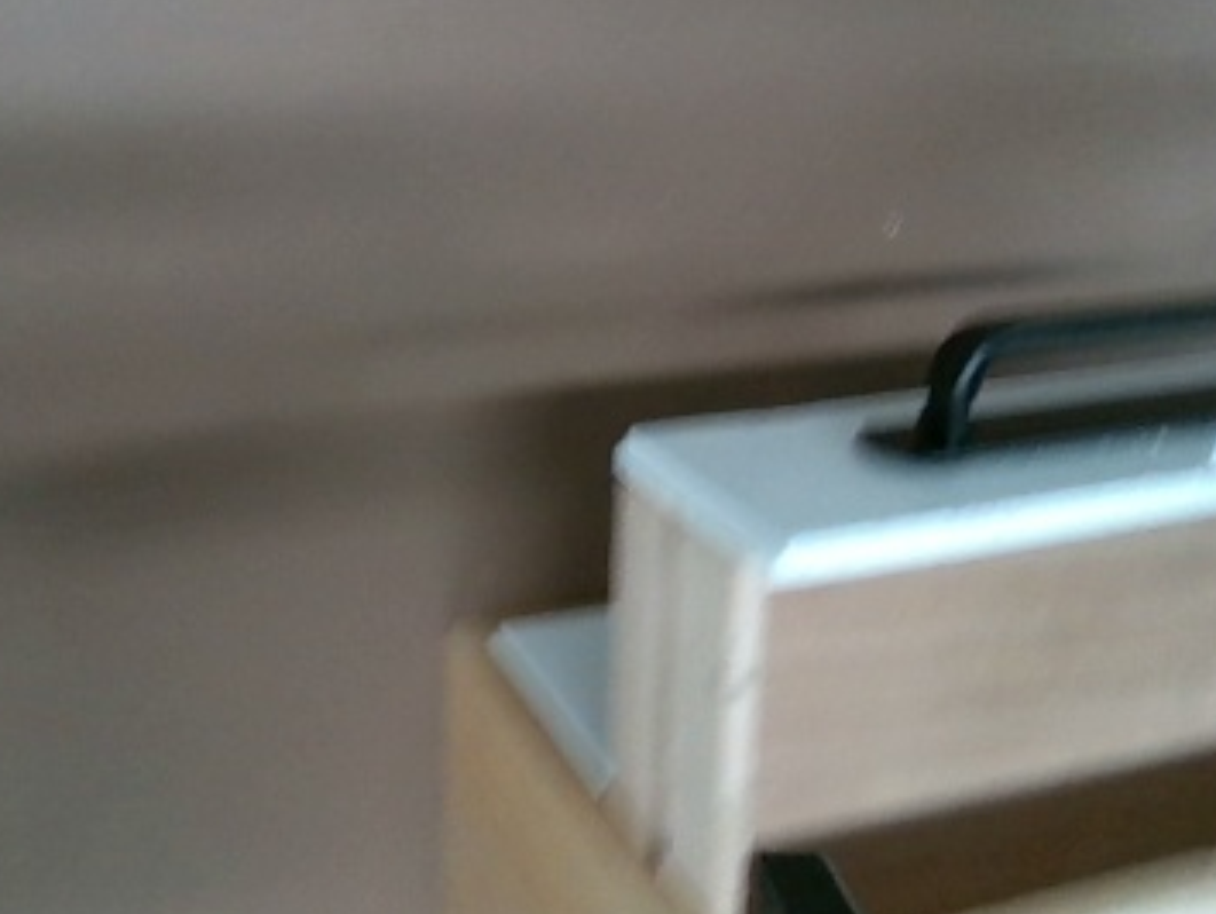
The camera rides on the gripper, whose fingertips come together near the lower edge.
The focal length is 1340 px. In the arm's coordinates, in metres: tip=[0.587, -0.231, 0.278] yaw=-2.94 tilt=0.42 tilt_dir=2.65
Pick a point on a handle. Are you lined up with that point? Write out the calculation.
Handle: at (973, 348)
Spot straight below the gripper: (116, 278)
Offset right in the image ≈ 0.220 m
Offset up in the image ≈ -0.011 m
Image right, in the arm's axes = (cos(yaw), sin(yaw)) = (cos(-2.94), sin(-2.94)) = (-0.980, -0.200)
Image up, in the arm's axes = (-sin(yaw), cos(yaw)) = (0.200, -0.980)
Move = offset right * image right + offset up * image up = 0.220 * (-0.980, -0.200) + (-0.011) * (0.200, -0.980) = (-0.218, -0.033) m
Goal = tip + move = (0.587, -0.231) + (-0.218, -0.033) = (0.369, -0.264) m
Distance to move = sqrt((-0.218)^2 + (-0.033)^2) = 0.220 m
Lined up (within 0.02 m)? 0.220 >= 0.02, so no
